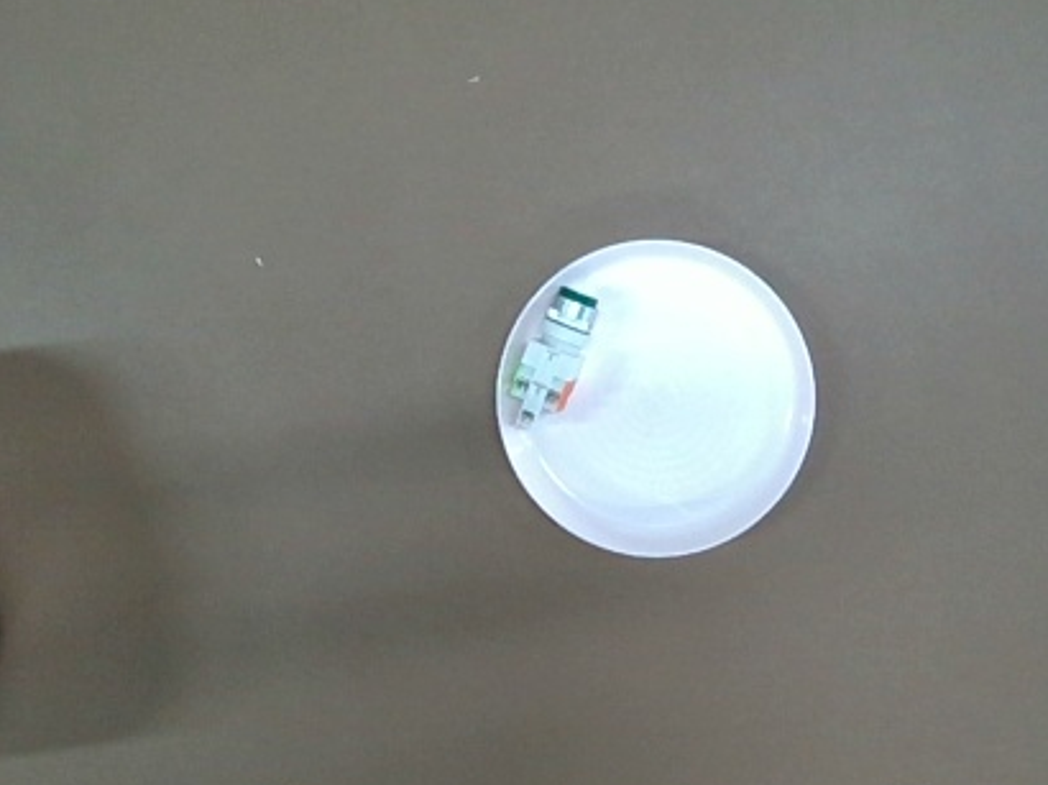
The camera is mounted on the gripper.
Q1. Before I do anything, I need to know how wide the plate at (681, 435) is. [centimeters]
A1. Somewhere near 18.4 cm.

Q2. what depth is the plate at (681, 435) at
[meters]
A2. Roughly 0.589 m from the viewpoint.

